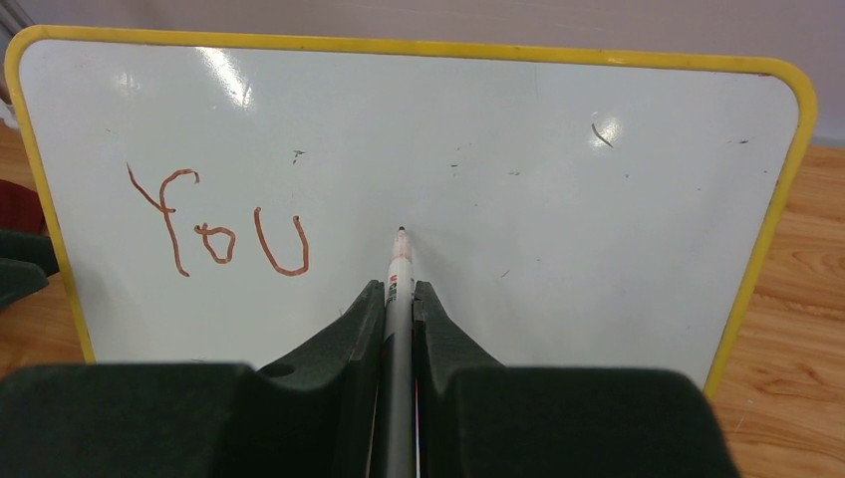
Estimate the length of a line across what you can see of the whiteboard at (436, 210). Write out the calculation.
Physical size ≈ 34.4 cm
Endpoints: (42, 194), (763, 224)
Apparent size = √((763 − 42)² + (224 − 194)²) = 722 px
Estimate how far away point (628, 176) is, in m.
0.184
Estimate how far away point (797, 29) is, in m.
0.394
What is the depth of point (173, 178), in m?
0.206
